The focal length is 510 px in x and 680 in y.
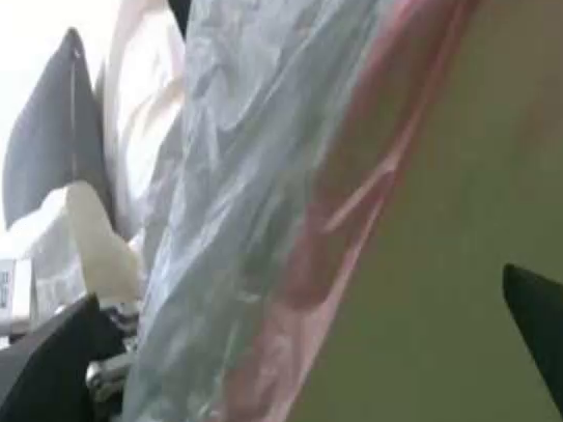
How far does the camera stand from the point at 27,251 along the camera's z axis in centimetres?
49.4

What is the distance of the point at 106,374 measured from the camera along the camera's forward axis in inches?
9.52

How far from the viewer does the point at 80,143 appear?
0.855m

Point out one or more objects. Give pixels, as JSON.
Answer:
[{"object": "trash can", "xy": [489, 306]}]

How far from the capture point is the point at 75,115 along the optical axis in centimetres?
85.9

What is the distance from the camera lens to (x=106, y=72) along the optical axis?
3.007ft

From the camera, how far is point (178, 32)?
905 millimetres

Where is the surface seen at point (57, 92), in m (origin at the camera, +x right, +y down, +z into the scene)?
(-0.387, -0.153, 0.869)

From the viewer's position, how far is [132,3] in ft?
2.998

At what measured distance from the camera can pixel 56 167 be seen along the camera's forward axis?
82.9 cm
